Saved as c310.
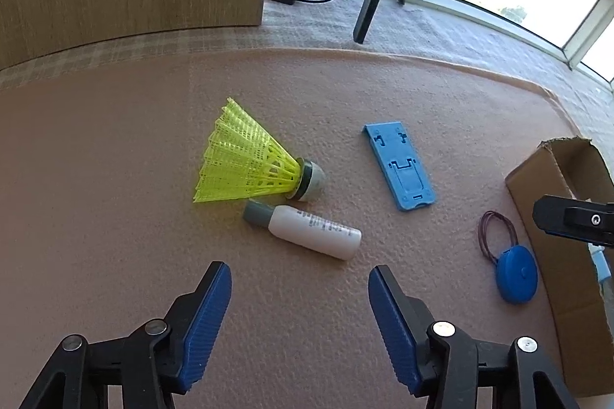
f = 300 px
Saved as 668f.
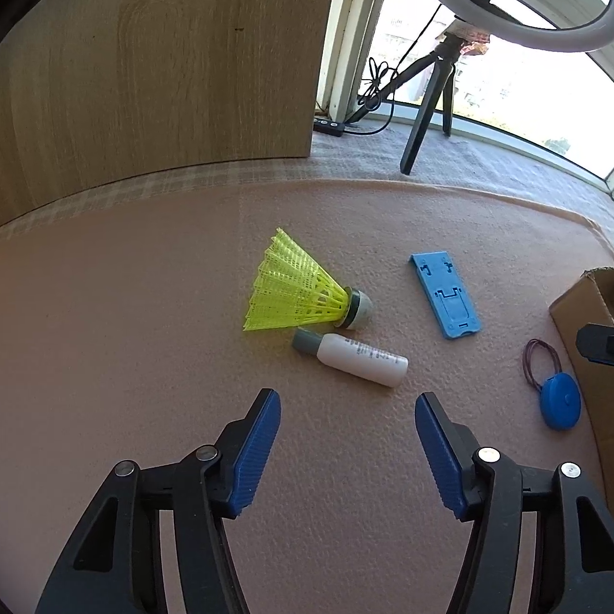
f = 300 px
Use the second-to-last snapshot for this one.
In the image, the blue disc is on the right.
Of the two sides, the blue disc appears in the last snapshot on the right.
